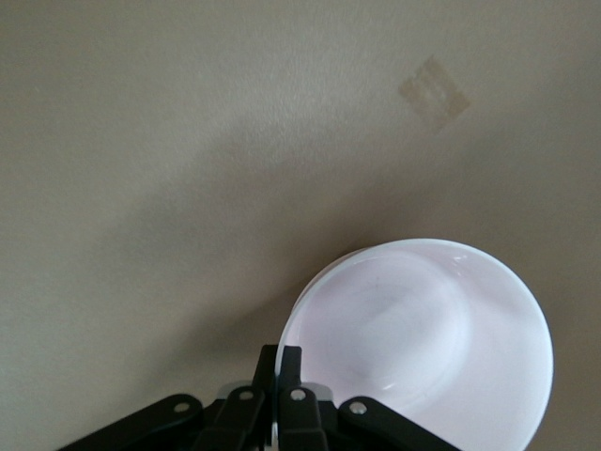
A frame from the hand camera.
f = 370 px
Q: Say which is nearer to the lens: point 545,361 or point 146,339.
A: point 545,361
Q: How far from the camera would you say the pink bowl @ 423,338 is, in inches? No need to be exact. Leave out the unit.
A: 7
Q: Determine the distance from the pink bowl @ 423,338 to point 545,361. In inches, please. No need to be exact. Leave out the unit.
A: 2
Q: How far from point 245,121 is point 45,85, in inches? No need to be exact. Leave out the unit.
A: 3
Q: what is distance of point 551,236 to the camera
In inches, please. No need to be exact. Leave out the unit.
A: 7
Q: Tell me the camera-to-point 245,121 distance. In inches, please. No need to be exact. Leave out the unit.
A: 6
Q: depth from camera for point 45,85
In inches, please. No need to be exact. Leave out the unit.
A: 6
